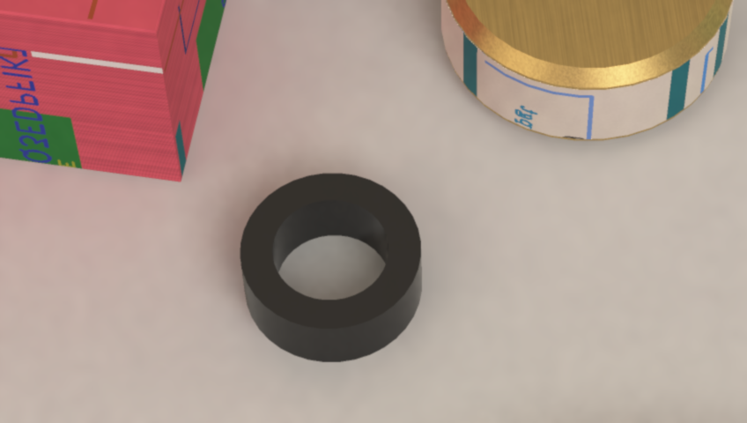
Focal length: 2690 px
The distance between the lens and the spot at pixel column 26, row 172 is 78.0 centimeters.
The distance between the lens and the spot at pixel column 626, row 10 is 76.2 centimeters.
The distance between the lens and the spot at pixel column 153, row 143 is 76.1 centimeters.
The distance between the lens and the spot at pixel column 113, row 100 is 74.5 centimeters.
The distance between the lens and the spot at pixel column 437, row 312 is 75.2 centimeters.
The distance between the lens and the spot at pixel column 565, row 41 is 75.6 centimeters.
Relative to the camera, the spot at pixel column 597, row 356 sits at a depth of 74.3 centimeters.
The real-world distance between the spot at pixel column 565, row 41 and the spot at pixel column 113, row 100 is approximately 12.8 centimeters.
